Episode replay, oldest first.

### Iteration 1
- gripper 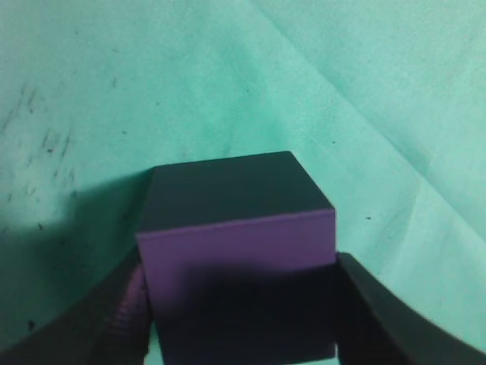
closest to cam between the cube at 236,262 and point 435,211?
cube at 236,262

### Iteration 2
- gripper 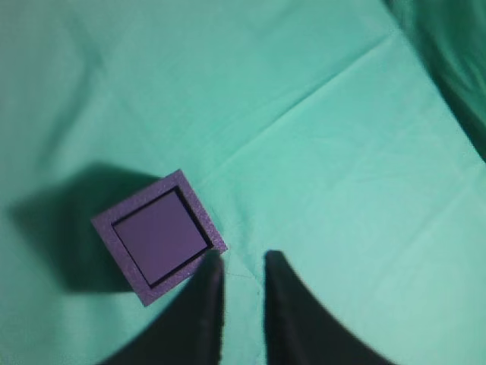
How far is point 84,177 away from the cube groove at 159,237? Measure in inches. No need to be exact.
5
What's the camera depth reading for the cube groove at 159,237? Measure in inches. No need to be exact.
12
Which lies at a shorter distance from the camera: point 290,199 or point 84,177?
point 84,177
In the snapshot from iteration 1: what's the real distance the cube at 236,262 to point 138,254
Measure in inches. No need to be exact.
1
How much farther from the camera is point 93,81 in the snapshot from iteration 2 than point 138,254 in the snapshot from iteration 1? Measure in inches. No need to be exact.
11
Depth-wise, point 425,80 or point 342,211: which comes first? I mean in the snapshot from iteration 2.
point 342,211
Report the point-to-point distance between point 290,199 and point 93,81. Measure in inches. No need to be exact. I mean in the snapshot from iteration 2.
10
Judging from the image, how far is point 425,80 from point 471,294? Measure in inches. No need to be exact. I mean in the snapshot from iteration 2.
12
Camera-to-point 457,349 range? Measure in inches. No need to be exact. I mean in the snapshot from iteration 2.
19
